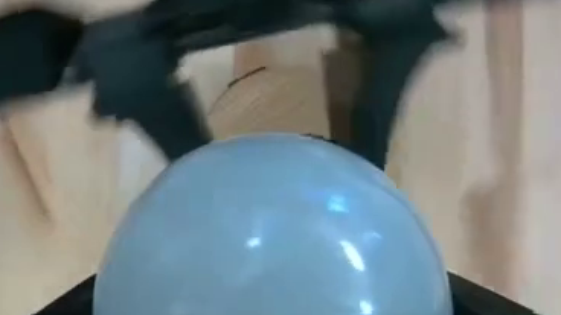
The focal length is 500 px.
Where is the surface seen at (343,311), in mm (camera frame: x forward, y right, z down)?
(75, 9, 23)

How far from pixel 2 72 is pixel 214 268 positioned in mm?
90

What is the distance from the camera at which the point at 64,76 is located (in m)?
0.132

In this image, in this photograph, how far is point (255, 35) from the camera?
162 mm

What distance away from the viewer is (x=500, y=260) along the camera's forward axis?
1.355 feet

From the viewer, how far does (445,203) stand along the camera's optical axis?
412 millimetres

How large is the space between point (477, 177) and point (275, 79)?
7.15 inches

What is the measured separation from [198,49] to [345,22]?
0.046m

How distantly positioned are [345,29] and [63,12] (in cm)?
8.5

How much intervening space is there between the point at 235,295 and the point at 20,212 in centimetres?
35.7

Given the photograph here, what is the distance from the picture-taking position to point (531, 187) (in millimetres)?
422

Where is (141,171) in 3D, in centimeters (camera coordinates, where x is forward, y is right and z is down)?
(38.5, -11.0, 1.1)

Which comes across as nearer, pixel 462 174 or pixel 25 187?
pixel 25 187

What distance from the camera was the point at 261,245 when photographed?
7.5cm

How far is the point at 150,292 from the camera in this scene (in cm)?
7.4

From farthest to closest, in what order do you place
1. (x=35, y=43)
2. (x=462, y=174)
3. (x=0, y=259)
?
(x=462, y=174) → (x=0, y=259) → (x=35, y=43)

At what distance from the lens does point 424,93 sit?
420mm

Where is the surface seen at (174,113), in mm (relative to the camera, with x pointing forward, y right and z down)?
(144, -31, -13)

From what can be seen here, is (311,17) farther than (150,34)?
Yes

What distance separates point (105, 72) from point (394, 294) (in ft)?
0.327

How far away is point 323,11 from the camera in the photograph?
0.518ft

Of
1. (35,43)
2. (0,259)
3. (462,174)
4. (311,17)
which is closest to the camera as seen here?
(35,43)

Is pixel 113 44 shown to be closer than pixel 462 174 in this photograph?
Yes
